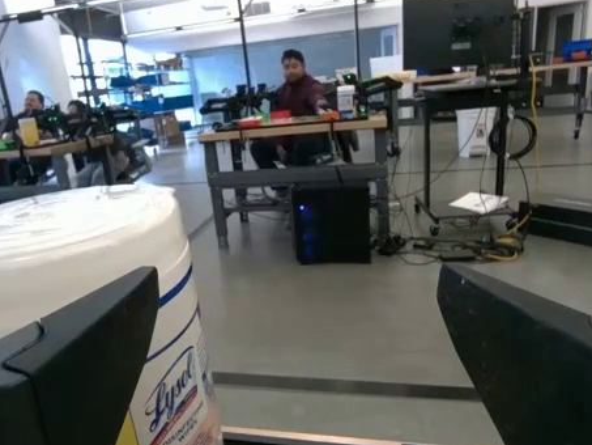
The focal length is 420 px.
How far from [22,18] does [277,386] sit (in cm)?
432.8

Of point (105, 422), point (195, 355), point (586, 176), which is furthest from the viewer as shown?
point (586, 176)

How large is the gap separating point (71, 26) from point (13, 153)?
222.8 cm

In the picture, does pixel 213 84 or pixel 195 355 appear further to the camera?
pixel 213 84

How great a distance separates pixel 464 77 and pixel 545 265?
1226mm

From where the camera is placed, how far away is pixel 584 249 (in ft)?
7.34

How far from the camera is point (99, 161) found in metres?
3.25

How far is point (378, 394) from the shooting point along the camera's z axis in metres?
1.37

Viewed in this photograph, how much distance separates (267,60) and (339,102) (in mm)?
2241

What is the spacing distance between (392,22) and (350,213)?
297.3 cm

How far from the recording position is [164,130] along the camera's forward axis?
4.41 m

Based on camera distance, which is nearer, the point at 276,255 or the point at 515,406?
the point at 515,406

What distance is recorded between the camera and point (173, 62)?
4.45 meters

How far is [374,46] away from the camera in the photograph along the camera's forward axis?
4467 mm

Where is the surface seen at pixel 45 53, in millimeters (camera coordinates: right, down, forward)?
(-2555, -1725, 4137)

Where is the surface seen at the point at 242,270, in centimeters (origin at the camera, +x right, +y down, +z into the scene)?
(-29.4, 25.9, 231.9)

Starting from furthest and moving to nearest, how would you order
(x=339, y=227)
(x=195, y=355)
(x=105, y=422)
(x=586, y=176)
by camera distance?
(x=586, y=176), (x=339, y=227), (x=195, y=355), (x=105, y=422)

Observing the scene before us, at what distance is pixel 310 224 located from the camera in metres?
2.33

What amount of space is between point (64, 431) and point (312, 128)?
2.46 meters

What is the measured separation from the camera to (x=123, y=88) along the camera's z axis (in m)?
4.38

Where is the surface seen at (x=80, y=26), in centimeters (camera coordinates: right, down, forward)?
(-232.1, -210.5, 439.7)

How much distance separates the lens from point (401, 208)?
3037 millimetres

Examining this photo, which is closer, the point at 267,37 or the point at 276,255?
the point at 276,255
